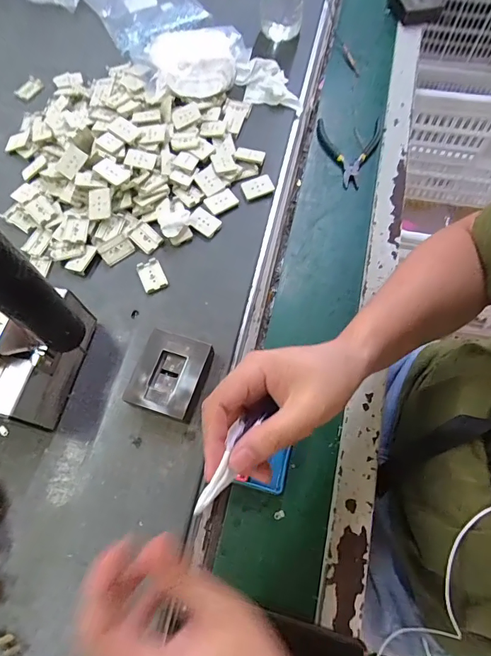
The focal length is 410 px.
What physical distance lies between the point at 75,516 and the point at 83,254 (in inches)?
11.04

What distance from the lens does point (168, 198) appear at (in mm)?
508

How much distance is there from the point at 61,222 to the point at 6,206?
0.283 ft

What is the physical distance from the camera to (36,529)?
0.379m

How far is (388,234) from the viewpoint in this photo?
53.1 cm

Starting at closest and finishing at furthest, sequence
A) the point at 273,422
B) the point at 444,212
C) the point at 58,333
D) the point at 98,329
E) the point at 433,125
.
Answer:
1. the point at 273,422
2. the point at 58,333
3. the point at 98,329
4. the point at 433,125
5. the point at 444,212

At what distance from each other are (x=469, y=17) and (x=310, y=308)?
146.8 centimetres

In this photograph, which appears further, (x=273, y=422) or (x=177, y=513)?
(x=177, y=513)

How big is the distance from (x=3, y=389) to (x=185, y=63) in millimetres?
468

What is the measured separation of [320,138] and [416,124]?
418mm

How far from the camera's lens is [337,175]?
57.2 centimetres

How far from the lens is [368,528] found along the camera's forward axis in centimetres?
39.6

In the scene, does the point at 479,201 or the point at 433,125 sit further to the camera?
the point at 479,201

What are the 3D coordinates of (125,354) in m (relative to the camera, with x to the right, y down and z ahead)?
(-0.130, 0.029, 0.446)

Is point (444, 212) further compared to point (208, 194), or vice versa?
point (444, 212)

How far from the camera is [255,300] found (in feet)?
1.625

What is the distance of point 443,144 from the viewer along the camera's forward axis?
93.6 cm

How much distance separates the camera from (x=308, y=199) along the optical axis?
55.7 centimetres

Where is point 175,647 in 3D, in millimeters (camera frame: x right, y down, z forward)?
(-37, 171, 221)

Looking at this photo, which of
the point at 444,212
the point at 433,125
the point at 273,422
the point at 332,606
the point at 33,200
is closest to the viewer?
the point at 273,422

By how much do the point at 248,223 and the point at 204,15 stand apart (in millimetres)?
379

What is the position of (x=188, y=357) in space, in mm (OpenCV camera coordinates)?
(-57, 29, 412)

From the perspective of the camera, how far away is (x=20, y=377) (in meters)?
0.356
